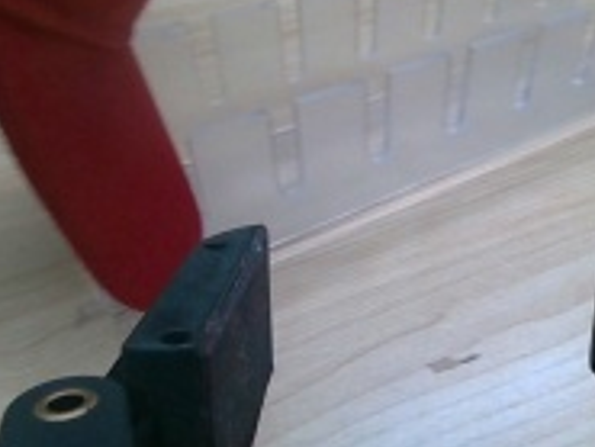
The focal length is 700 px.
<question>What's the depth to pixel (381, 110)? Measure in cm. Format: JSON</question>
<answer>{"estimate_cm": 25.8}</answer>
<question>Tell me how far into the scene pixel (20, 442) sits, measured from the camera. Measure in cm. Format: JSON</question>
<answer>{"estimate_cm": 6.5}</answer>
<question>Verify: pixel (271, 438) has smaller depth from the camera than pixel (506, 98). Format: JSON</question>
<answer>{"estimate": true}</answer>
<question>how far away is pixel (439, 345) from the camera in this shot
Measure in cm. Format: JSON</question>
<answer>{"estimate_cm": 24.5}</answer>
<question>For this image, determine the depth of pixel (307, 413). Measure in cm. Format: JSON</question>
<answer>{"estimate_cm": 22.6}</answer>
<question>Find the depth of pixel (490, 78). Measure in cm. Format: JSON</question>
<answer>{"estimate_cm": 27.9}</answer>
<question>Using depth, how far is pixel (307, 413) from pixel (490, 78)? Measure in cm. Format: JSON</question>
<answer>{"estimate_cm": 15.2}</answer>
